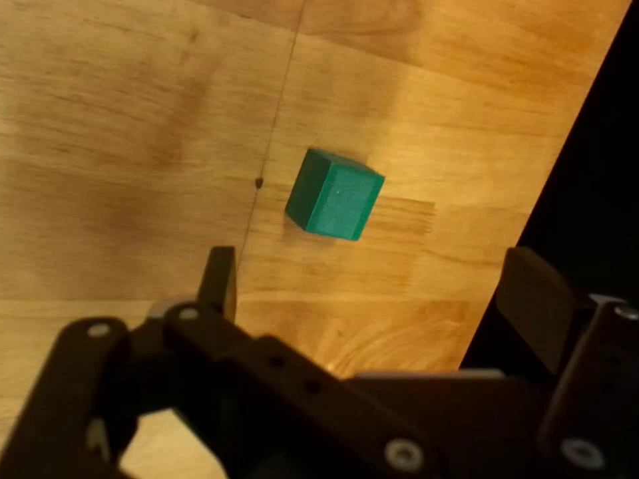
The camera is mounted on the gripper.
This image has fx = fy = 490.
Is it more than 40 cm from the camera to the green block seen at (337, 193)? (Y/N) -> N.
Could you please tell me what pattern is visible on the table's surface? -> Wood grain
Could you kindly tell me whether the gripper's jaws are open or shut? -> The gripper's jaws are open.
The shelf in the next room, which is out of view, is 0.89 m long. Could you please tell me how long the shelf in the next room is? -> 0.89 m
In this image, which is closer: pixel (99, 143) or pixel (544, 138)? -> Pixel (99, 143) is the nearer one.
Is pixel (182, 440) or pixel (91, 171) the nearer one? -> The nearer one is pixel (91, 171).
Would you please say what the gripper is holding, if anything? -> Nothing
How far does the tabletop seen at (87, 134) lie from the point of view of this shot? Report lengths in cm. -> About 24.8 cm.
